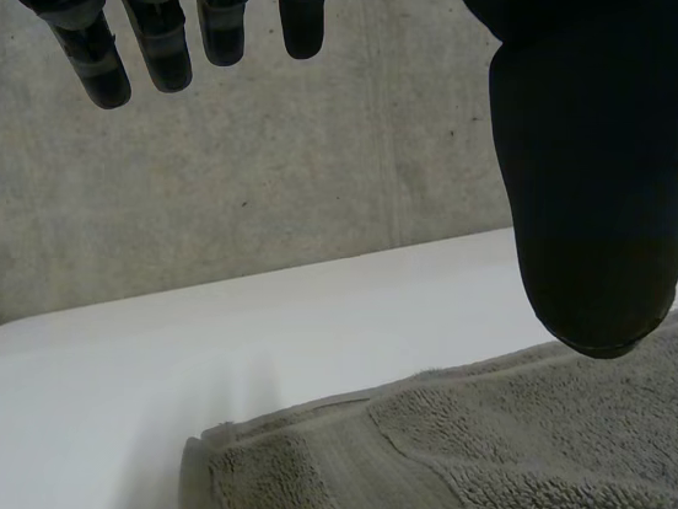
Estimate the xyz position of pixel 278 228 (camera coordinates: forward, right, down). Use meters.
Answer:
(0.630, -0.080, -0.035)

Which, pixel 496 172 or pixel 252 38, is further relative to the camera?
pixel 496 172

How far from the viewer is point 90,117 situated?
1.813ft

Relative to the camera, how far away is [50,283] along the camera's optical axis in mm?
590

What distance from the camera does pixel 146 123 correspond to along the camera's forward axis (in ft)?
1.859

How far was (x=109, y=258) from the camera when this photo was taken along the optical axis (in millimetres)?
598

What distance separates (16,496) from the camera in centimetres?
21.9

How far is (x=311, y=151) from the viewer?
0.615 metres

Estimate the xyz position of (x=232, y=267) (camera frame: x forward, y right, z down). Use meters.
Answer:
(0.631, -0.140, 0.017)

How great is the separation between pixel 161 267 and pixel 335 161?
26.3cm

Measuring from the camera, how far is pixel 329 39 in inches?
23.00

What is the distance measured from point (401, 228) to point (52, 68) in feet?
1.537

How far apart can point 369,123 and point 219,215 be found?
22.6cm

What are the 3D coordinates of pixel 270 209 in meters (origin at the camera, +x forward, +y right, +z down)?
(0.622, -0.089, -0.058)

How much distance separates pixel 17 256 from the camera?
57.5 centimetres

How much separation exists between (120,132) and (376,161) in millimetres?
319

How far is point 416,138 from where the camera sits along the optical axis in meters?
0.638

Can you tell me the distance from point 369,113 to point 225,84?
0.183 metres

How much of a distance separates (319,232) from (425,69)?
0.824ft

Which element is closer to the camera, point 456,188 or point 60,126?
point 60,126
